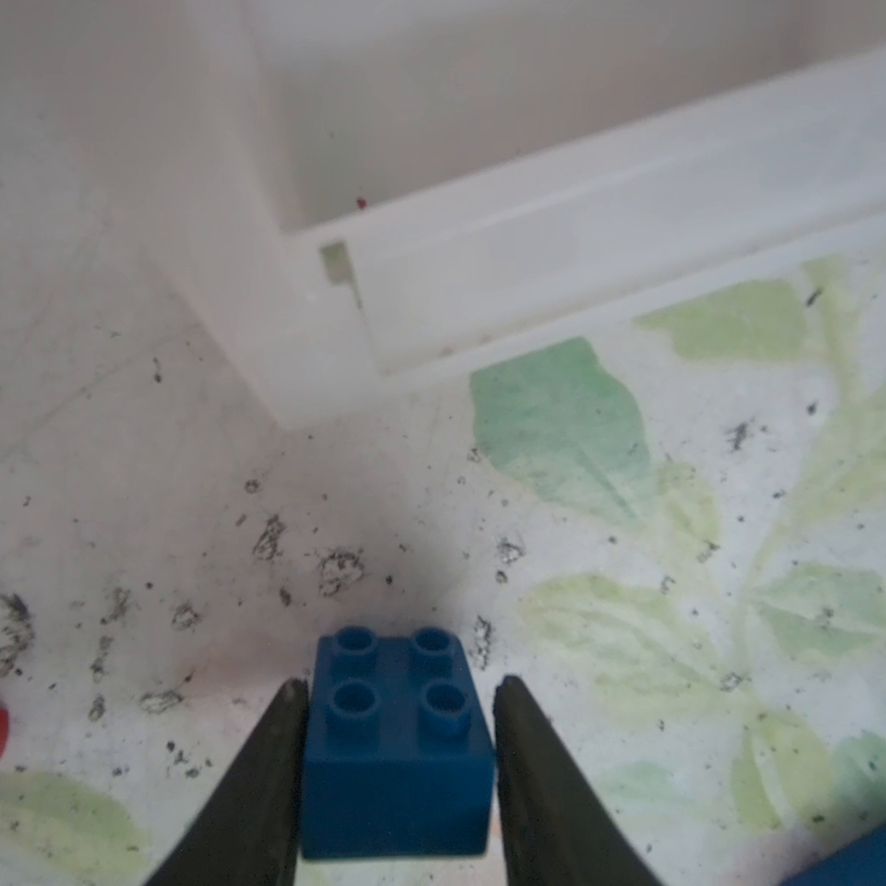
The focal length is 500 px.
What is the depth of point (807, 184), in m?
0.061
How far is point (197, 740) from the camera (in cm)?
11.1
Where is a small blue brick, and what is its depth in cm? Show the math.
Location: (399, 751)
Edge pixels: (305, 742), (492, 744)
Size in the image = sqrt((492 - 305)^2 + (744 - 742)^2) = 187 px
True size: about 3.0 cm
Distance = focal length * true size / size in the image = 500 * 3.0 / 187 = 8.0 cm
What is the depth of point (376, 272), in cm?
5.4
